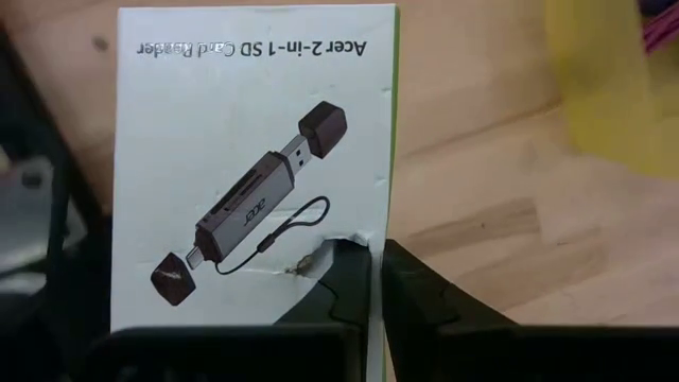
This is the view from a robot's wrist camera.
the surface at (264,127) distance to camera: 10.3 cm.
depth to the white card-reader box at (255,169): 10.3 cm.
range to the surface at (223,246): 10.4 cm.
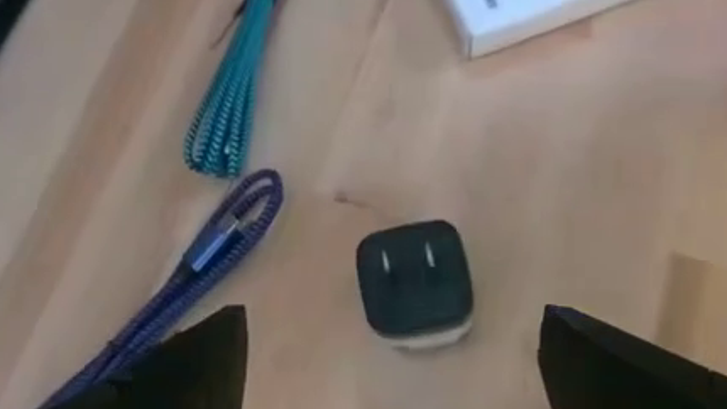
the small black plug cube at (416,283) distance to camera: 15.8 cm.
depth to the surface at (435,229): 16.4 cm.
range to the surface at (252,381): 18.9 cm.
